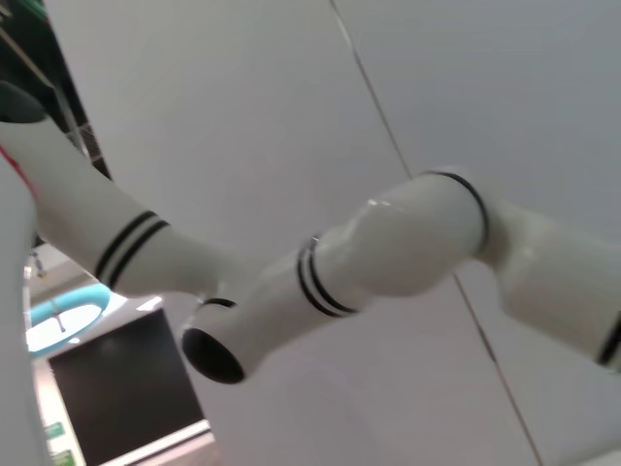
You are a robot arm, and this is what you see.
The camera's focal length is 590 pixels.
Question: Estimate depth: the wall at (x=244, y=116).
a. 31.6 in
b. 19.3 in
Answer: a

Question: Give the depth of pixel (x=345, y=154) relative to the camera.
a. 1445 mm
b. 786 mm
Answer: b

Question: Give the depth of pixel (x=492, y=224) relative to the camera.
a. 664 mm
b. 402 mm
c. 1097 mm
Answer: b

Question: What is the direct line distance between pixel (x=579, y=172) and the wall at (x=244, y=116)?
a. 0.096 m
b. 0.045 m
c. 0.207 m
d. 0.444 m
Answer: d

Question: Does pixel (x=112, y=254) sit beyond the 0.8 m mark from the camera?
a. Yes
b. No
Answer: b

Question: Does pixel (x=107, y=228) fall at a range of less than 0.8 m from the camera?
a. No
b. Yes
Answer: b

